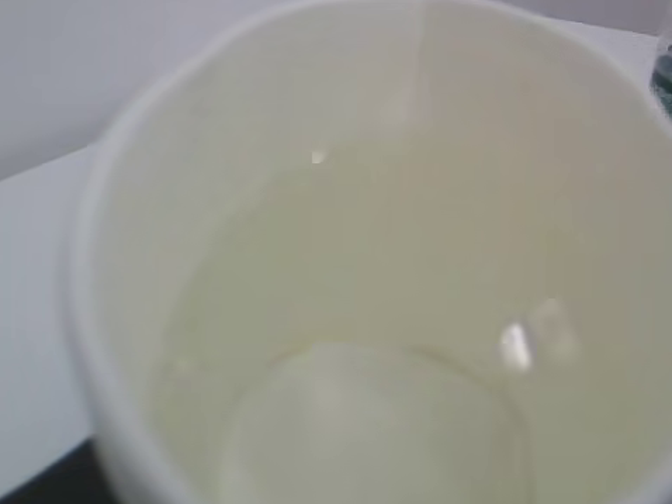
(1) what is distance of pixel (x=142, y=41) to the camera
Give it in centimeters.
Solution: Pixel (x=142, y=41) lies at roughly 42.9 centimetres from the camera.
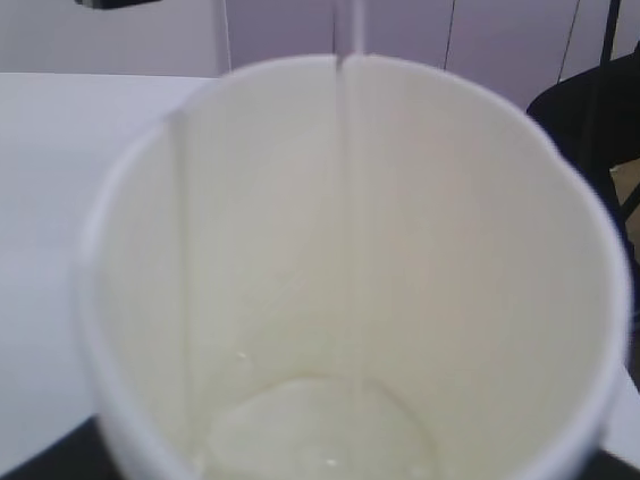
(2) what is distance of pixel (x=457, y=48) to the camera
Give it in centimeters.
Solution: Pixel (x=457, y=48) lies at roughly 173.5 centimetres from the camera.
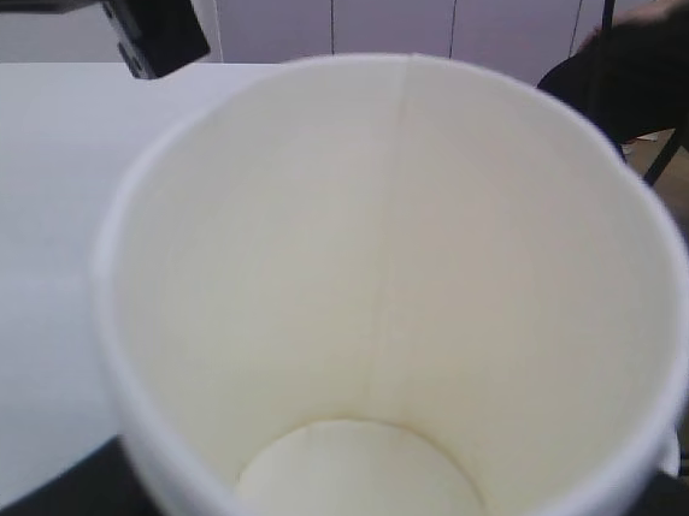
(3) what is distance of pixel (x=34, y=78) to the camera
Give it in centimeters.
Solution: Pixel (x=34, y=78) lies at roughly 46.4 centimetres from the camera.
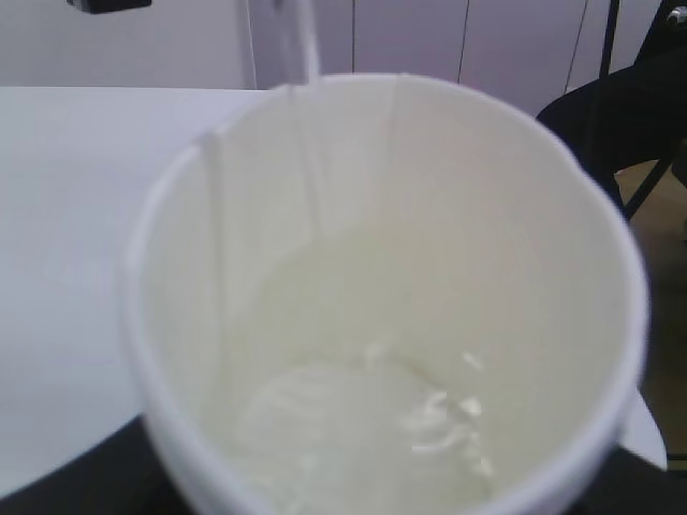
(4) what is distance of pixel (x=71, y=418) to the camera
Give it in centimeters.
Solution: Pixel (x=71, y=418) lies at roughly 21.6 centimetres from the camera.
